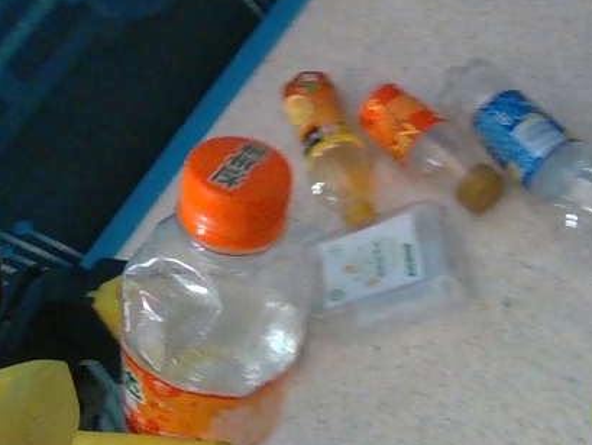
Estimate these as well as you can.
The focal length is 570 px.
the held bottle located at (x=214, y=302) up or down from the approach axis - Down.
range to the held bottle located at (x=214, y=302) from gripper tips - 77 mm.
